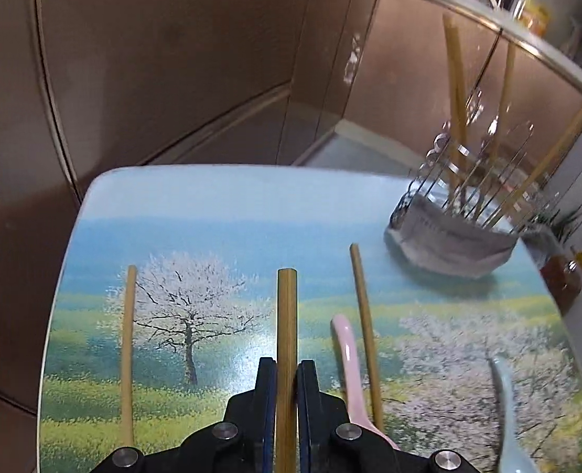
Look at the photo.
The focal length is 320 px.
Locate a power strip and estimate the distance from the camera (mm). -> The camera can't see the power strip from here.
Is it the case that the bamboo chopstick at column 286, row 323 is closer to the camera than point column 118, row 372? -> Yes.
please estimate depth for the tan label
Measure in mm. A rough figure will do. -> I can't spot any tan label.
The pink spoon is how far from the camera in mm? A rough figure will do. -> 240 mm.
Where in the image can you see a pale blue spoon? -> column 510, row 428
